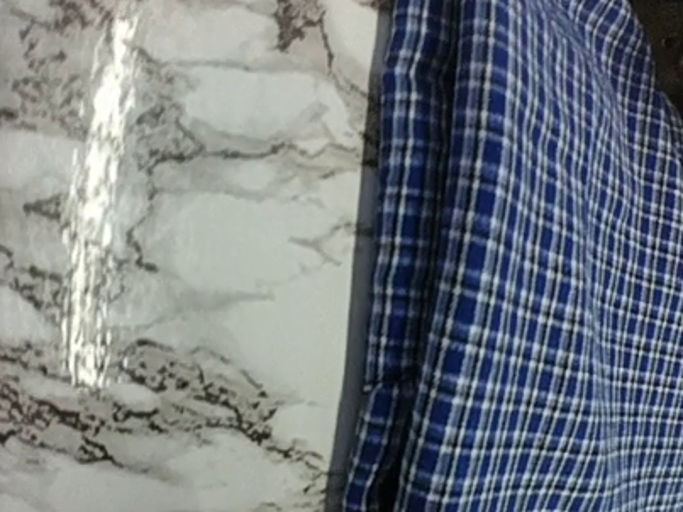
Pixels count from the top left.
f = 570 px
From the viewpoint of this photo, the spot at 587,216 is 12.4 centimetres away.
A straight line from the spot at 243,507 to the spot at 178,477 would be 1.5 centimetres long.
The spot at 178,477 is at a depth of 9.2 centimetres.
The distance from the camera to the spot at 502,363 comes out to 10.7 centimetres.
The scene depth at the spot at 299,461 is 10.5 centimetres.
